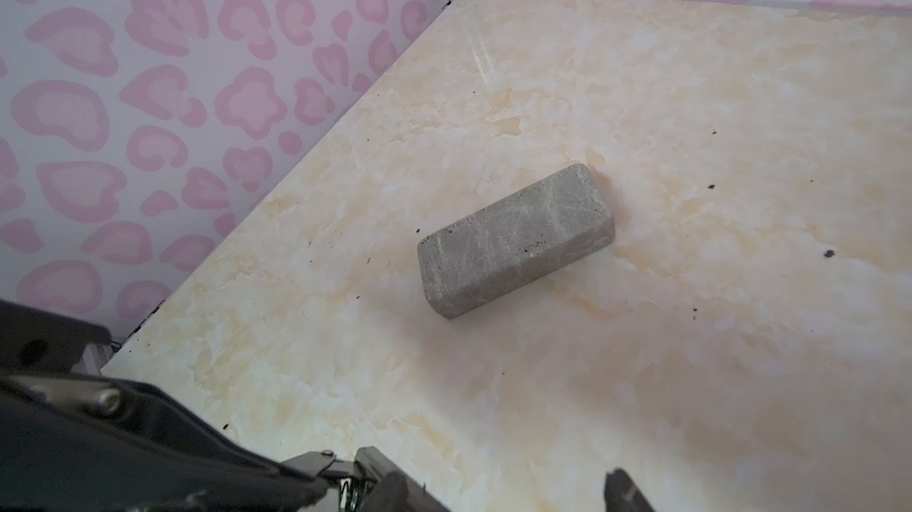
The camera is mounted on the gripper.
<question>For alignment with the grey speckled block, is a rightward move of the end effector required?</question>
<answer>Yes</answer>
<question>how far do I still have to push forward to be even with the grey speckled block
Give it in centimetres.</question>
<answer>Approximately 22.7 cm</answer>
